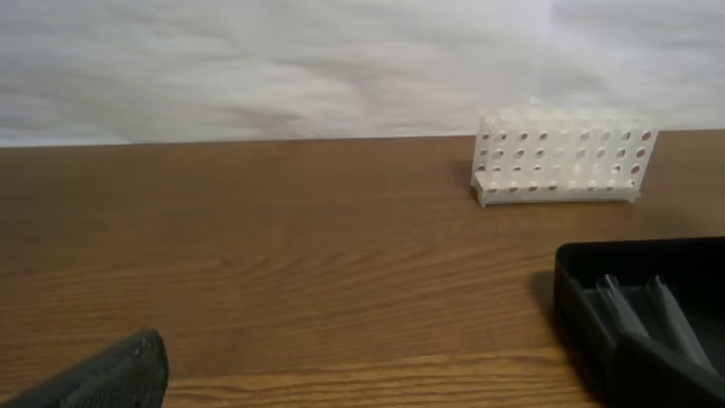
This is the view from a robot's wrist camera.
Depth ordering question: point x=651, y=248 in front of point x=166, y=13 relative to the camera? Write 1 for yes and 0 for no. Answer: 1
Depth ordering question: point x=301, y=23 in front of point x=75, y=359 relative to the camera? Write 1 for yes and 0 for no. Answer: 0
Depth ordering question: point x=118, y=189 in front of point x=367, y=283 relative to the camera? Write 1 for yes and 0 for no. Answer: 0
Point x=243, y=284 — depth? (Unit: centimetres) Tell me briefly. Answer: Close to 38.4cm.
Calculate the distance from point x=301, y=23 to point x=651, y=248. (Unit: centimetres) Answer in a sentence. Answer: That's roughly 45.1cm.
